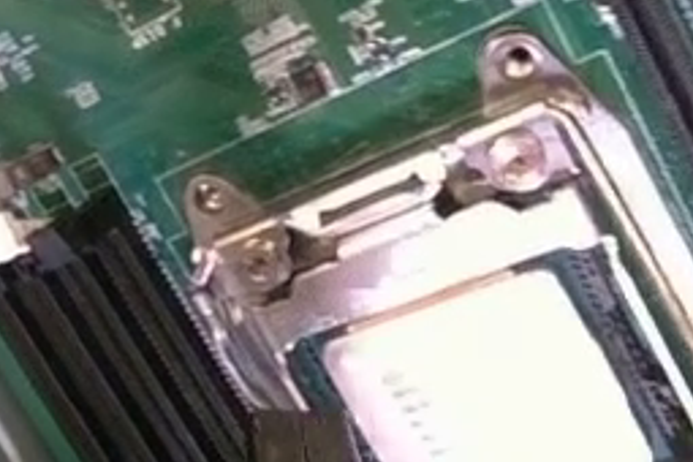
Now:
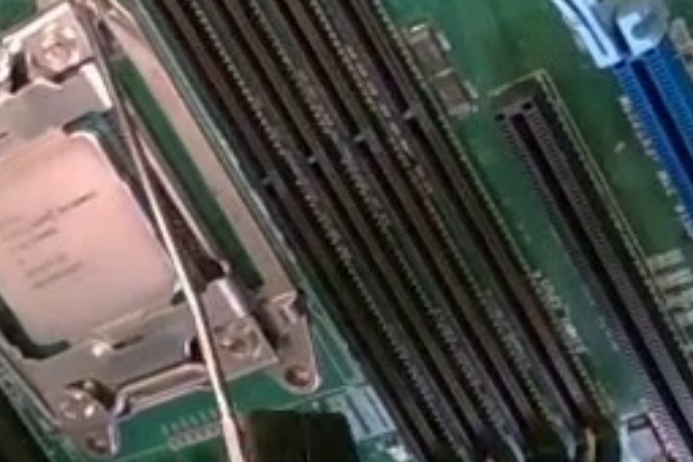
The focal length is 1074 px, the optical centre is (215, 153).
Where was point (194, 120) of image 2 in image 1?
out of view
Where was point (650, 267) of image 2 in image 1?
out of view
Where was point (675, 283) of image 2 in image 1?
out of view
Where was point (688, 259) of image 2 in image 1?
out of view
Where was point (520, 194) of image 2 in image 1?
out of view
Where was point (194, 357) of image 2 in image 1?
out of view
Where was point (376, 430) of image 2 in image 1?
out of view
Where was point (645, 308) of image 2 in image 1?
out of view
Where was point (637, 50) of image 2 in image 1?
out of view
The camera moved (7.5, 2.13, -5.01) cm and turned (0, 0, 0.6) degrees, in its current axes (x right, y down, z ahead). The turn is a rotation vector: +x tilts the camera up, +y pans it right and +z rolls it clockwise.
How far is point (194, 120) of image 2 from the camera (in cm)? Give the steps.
Same point in image 1: out of view, so can't triangulate
Estimated depth ≈ 20.8 cm
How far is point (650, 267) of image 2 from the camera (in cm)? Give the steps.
Same point in image 1: out of view, so can't triangulate
Estimated depth ≈ 18.9 cm
